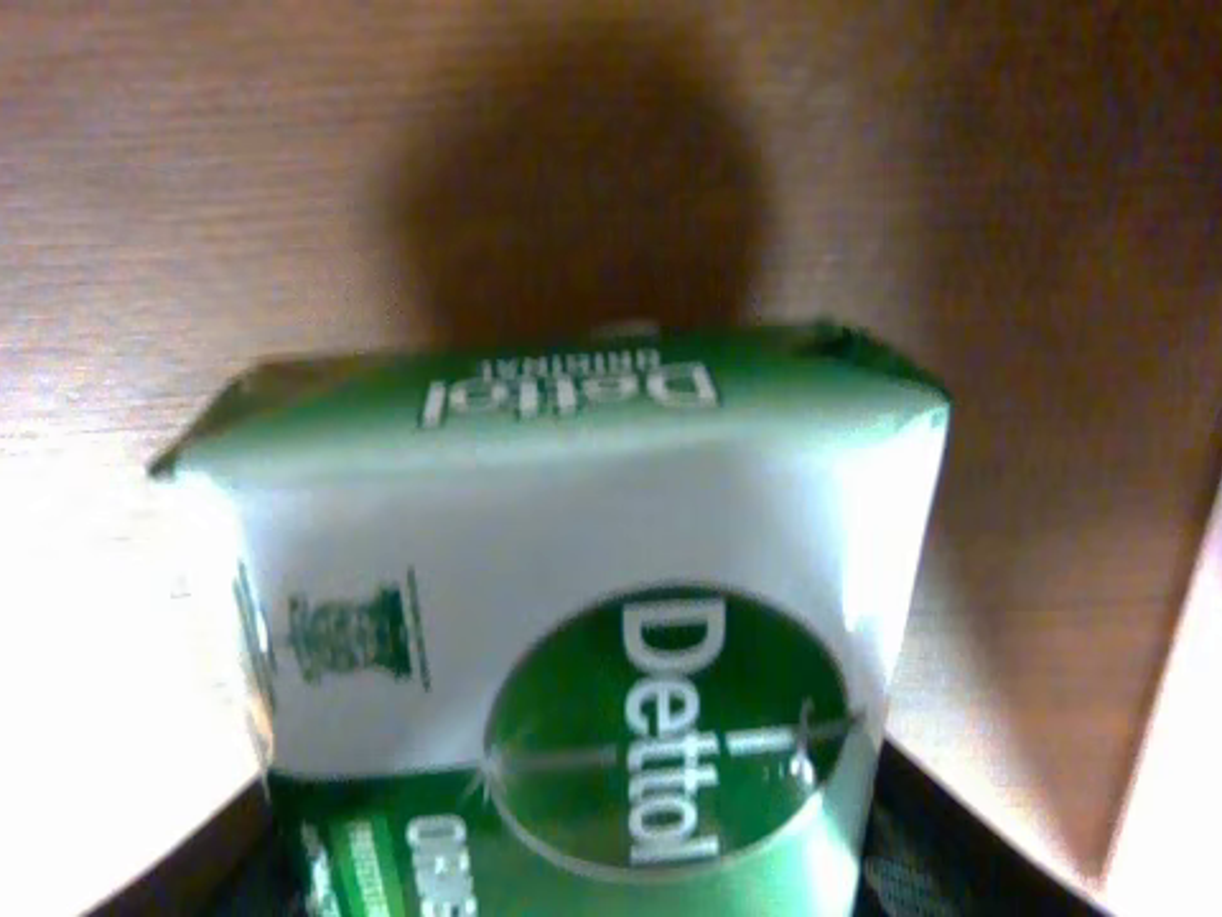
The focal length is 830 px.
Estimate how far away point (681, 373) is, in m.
0.063
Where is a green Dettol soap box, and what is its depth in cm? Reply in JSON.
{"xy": [576, 587], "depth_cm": 5.7}
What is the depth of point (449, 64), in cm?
7.9
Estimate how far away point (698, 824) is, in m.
0.067
